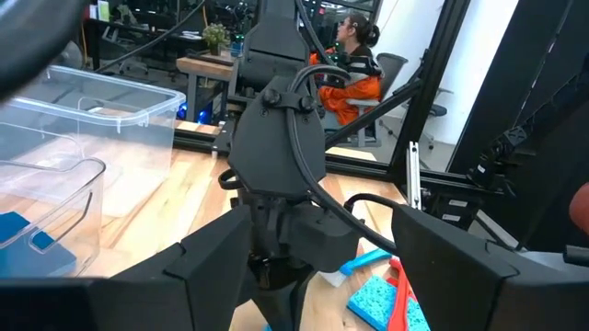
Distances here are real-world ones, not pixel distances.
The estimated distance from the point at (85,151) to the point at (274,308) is 0.287 metres.
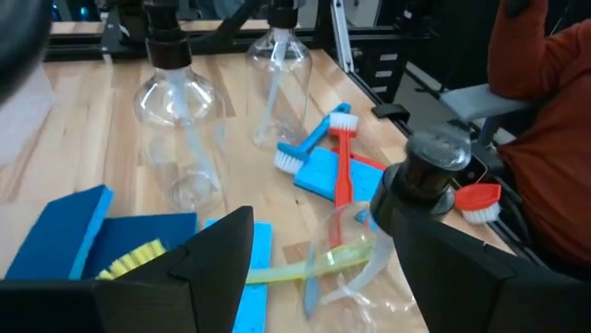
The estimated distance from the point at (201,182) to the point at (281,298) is 0.127 metres.
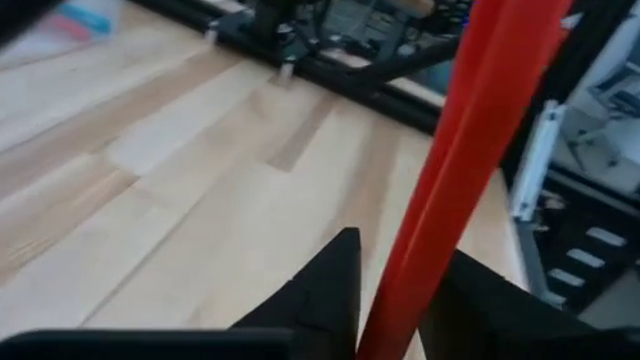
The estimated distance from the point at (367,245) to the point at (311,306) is 0.264 metres.
